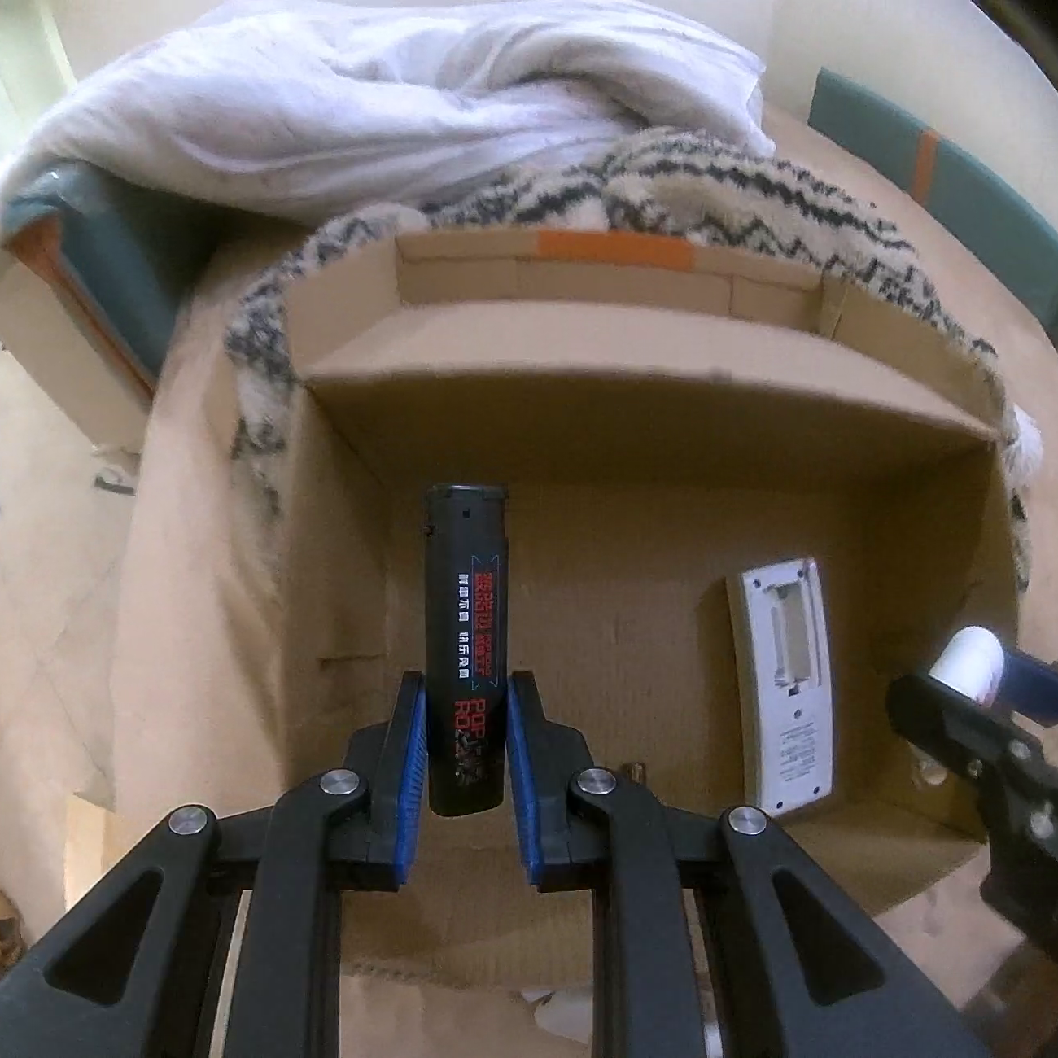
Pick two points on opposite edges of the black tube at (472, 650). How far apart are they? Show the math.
Actual span ~ 1.9 cm
Edge pixels: (425, 650), (507, 650)
Span in pixels = 507 - 425 = 82 px
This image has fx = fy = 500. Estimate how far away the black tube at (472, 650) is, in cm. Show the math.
Distance = focal length * actual span / span in pixels = 500 * 1.9 / 82 = 11.6 cm
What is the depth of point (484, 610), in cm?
11.1
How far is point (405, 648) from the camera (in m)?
0.227
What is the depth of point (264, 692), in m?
0.238
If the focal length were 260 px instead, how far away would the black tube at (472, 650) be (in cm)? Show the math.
Distance = focal length * actual span / span in pixels = 260 * 1.9 / 82 = 6.0 cm
